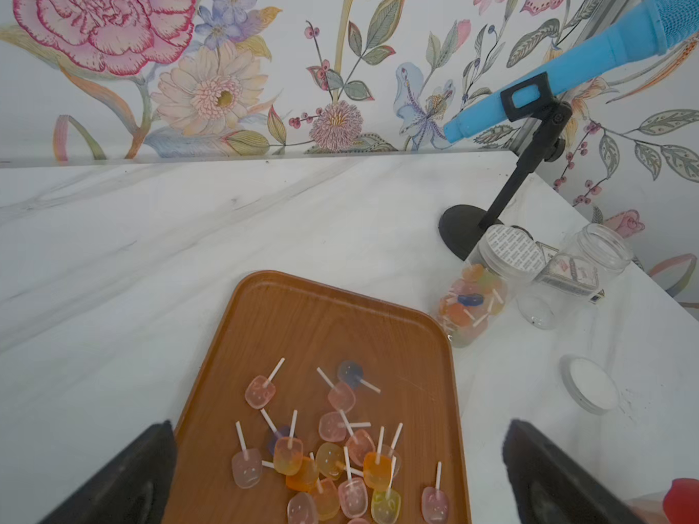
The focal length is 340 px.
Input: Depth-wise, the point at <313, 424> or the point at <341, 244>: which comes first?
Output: The point at <313, 424>.
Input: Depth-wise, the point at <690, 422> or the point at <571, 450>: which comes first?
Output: The point at <571, 450>.
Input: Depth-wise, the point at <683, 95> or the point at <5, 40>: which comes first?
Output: The point at <5, 40>.
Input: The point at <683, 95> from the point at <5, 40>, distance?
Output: About 90.5cm.
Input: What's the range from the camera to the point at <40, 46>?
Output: About 32.7cm.
